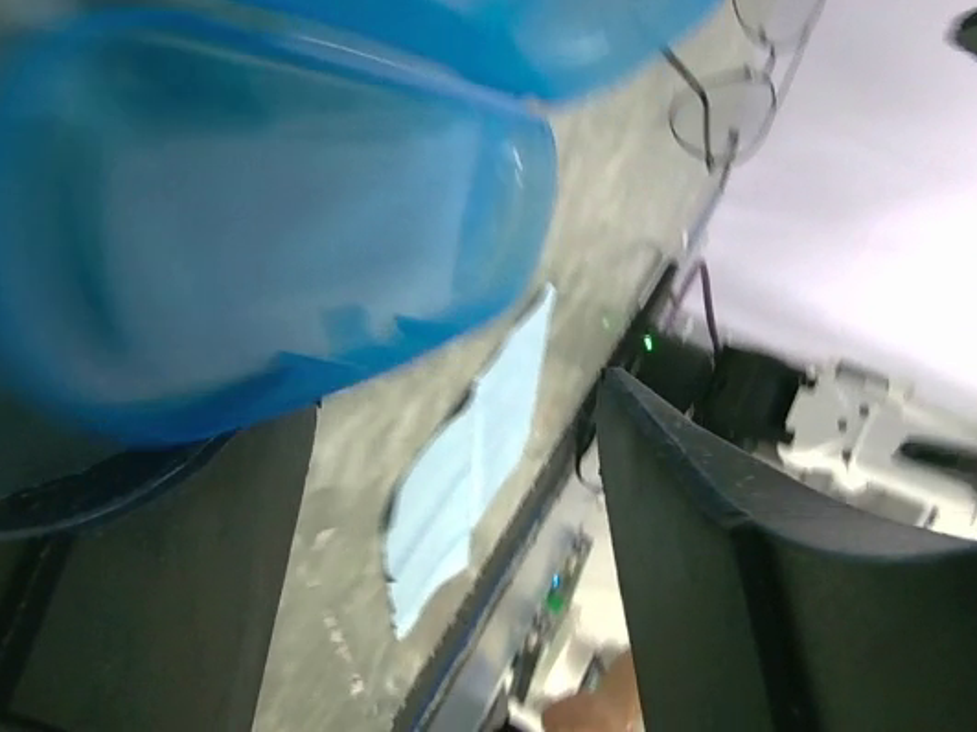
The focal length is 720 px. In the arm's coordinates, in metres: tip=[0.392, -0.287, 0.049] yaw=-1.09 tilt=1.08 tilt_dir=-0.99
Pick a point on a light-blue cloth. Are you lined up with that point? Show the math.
Light-blue cloth: pixel (459, 473)
Where the gripper would land if it went straight down: (325, 322)
Offset right in the image ≈ 0.062 m
Offset up in the image ≈ -0.159 m
Image right, in the arm's axes = (cos(yaw), sin(yaw)) = (cos(-1.09), sin(-1.09)) = (0.462, -0.887)
Image up, in the arm's axes = (-sin(yaw), cos(yaw)) = (0.887, 0.462)
Move = offset right × image right + offset up × image up = 0.062 × (0.462, -0.887) + (-0.159) × (0.887, 0.462) = (-0.112, -0.128) m
Target = tip + move = (0.392, -0.287) + (-0.112, -0.128) = (0.280, -0.415) m
Length of the move = √((-0.112)² + (-0.128)²) = 0.170 m
Lined up (within 0.02 m)? 0.170 ≥ 0.02, so no
